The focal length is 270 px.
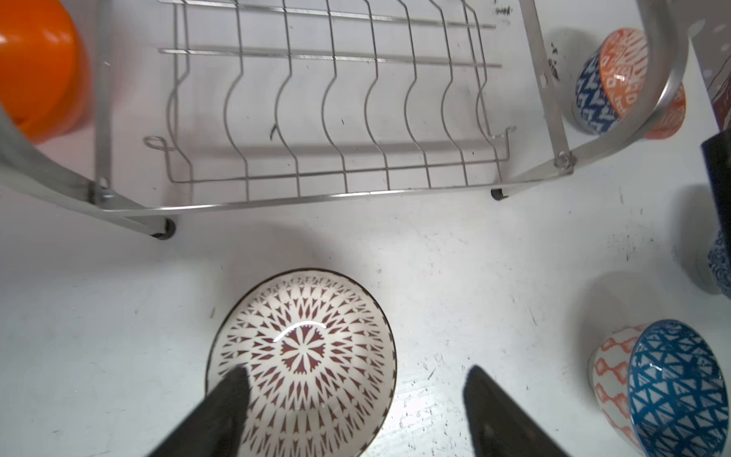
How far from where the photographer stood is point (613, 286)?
0.317 m

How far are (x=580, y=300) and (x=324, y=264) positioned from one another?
275 mm

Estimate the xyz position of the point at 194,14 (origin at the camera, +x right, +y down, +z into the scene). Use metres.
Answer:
(-0.150, -0.176, 0.231)

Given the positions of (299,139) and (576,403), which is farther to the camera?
(576,403)

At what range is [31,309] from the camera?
0.178 metres

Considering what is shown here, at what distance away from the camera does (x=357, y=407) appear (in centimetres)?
19.4

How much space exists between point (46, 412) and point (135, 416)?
5.2cm

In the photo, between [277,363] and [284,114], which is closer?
[277,363]

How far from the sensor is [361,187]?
0.252m

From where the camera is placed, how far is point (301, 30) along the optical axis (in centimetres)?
25.1

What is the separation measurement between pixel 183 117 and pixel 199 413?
0.733 feet

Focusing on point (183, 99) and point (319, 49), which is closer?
point (183, 99)

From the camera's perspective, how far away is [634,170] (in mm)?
353

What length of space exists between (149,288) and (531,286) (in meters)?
0.341

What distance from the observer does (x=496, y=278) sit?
0.278m

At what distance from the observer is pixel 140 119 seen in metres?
0.210

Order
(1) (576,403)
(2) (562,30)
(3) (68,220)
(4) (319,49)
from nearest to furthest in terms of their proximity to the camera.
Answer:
1. (3) (68,220)
2. (4) (319,49)
3. (1) (576,403)
4. (2) (562,30)

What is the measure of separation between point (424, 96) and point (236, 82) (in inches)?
7.02

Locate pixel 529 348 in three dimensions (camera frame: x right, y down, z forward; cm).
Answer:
(16.0, 11.0, 27.8)

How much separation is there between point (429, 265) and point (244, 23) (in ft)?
0.875

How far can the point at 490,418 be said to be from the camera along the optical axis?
8.0cm

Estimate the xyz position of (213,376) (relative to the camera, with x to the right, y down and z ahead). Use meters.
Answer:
(-0.092, 0.083, 0.163)

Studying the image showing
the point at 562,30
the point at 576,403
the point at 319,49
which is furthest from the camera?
the point at 562,30
